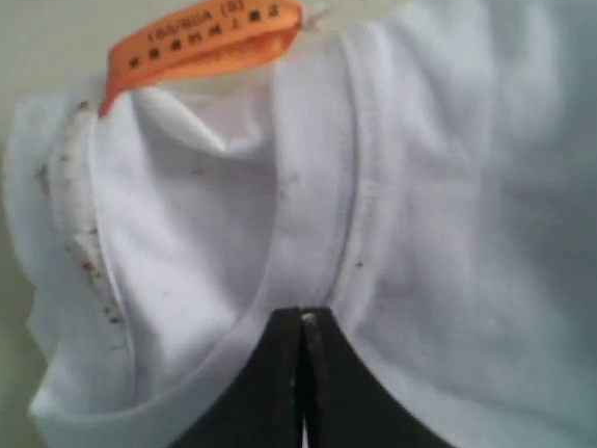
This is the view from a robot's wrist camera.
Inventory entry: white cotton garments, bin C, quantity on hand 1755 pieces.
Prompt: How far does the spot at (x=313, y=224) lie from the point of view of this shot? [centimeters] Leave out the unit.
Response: 14.2

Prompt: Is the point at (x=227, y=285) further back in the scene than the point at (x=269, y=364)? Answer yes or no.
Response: Yes

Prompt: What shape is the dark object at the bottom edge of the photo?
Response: Tapered, narrowing towards the top

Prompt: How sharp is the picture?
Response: Soft and blurry

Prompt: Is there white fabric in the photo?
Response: Yes, there is.

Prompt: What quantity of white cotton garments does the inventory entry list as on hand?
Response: The entry lists 1755 pieces on hand.

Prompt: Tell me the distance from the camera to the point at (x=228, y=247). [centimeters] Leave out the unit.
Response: 14.2

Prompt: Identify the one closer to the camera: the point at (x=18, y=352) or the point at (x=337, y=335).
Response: point at (x=337, y=335)

